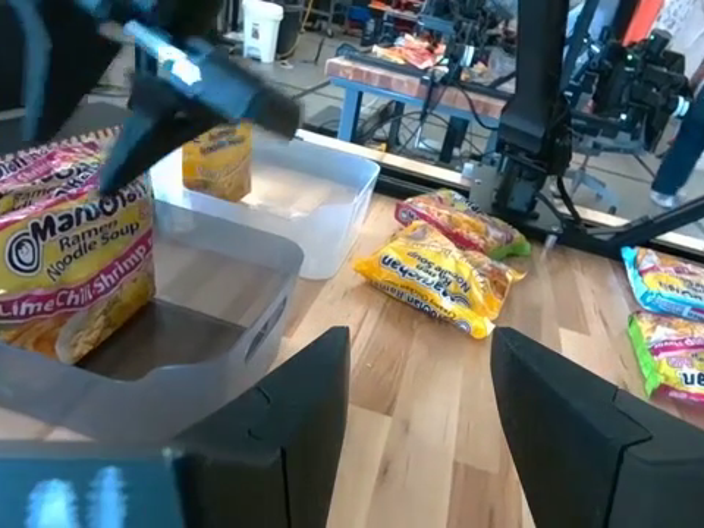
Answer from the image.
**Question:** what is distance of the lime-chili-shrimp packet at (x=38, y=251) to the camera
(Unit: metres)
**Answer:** Looks like 0.260 m.

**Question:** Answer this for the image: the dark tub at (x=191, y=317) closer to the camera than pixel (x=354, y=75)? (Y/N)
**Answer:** Y

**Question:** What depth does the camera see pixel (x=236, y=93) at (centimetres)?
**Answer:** About 20.6 cm.

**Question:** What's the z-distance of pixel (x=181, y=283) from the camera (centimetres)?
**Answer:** It's roughly 40.3 cm from the lens.

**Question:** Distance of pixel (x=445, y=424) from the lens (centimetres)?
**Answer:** Close to 32.1 cm.

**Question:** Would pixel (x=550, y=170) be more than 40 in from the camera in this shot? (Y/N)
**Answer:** N

